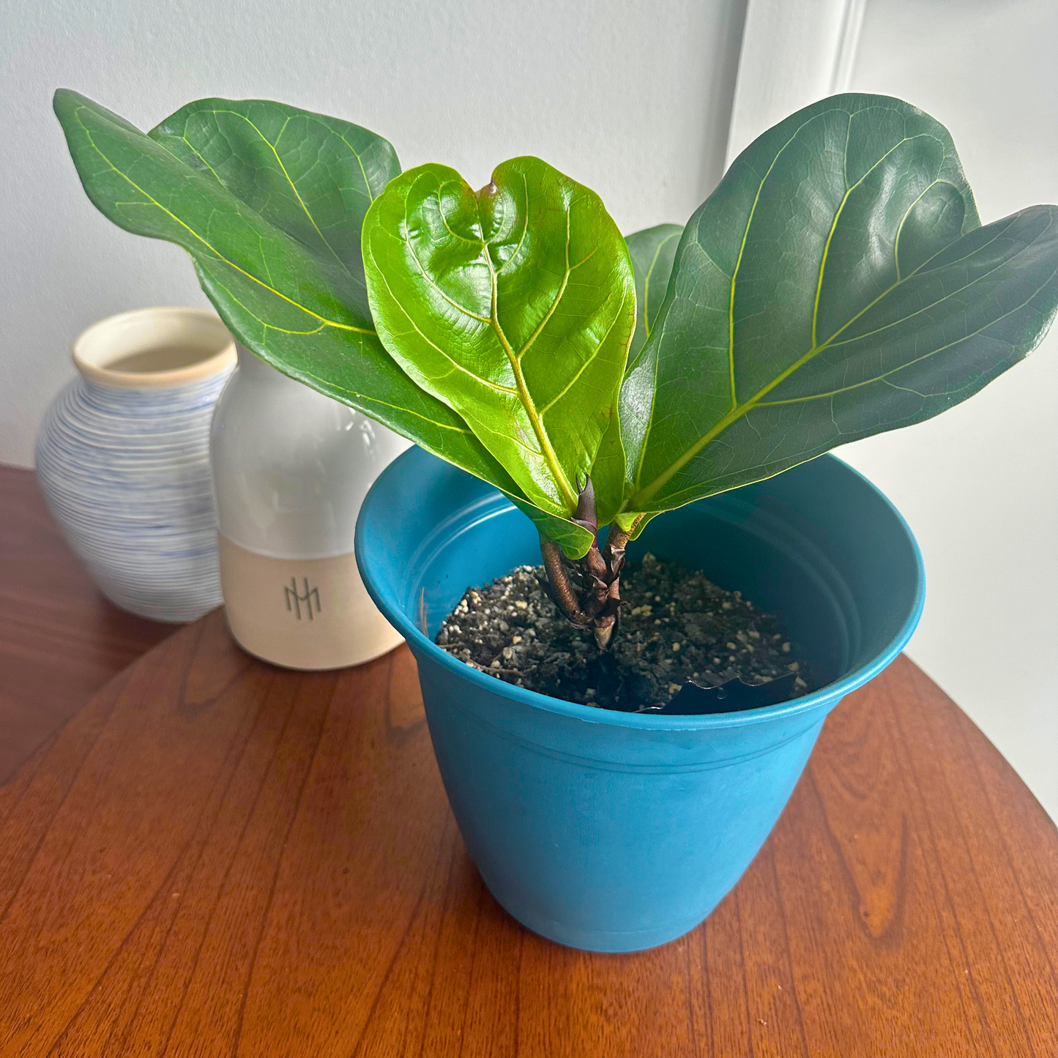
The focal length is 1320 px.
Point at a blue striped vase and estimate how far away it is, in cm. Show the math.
Position in the image: (140, 458)
Edges: (142, 310), (142, 615)
Apparent span = 615 − 310 = 305 px
Actual span ≈ 17.8 cm
Distance from the camera = focal length × actual span / apparent span = 1320 × 17.8 / 305 = 77.0 cm
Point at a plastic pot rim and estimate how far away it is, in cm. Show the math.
Position in the image: (639, 718)
Edges: (389, 621), (889, 663)
Apparent span = √((889 − 389)² + (663 − 621)²) = 502 px
Actual span ≈ 16.1 cm
Distance from the camera = focal length × actual span / apparent span = 1320 × 16.1 / 502 = 42.3 cm
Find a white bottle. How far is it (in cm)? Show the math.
Position in the image: (295, 518)
Edges: (273, 368), (314, 667)
Apparent span = √((314 − 273)² + (667 − 368)²) = 302 px
Actual span ≈ 14.3 cm
Distance from the camera = focal length × actual span / apparent span = 1320 × 14.3 / 302 = 62.5 cm
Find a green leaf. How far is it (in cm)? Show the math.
Position in the image: (271, 242)
Edges: (64, 90), (522, 496)
Apparent span = √((522 − 64)² + (496 − 90)²) = 612 px
Actual span ≈ 20.6 cm
Distance from the camera = focal length × actual span / apparent span = 1320 × 20.6 / 612 = 44.4 cm
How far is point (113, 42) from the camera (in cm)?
83.7
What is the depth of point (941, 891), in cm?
55.5
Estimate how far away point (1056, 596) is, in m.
0.859
